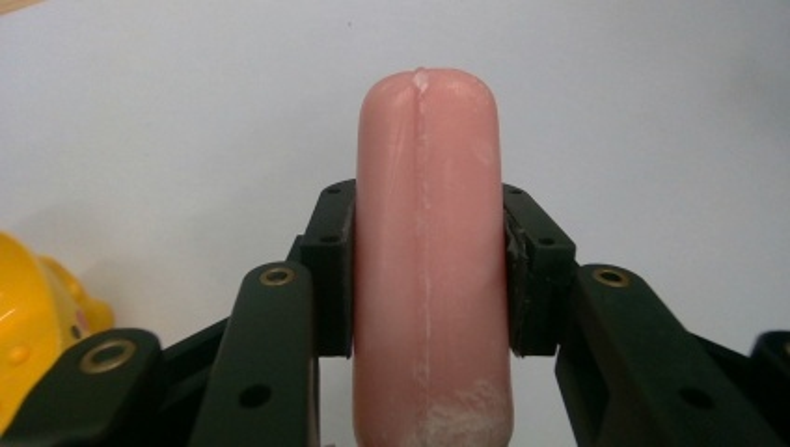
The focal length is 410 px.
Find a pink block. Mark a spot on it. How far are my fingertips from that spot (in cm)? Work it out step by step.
Where the fingertips would meet: at (413, 206), depth ≈ 10.8 cm
Pink block: at (431, 354), depth ≈ 7.6 cm
Ahead = object depth − fingertip depth = 7.6 − 10.8 = -3.2 cm
Right of the fingertips ≈ 0.2 cm
Down from the fingertips ≈ 2.9 cm
Straight-line distance = √(ahead² + right² + down²) = √((-3.2)² + 0.2² + 2.9²) = 4.3 cm
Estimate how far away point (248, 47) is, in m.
0.28
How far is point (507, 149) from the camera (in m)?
0.26
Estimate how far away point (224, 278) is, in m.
0.21
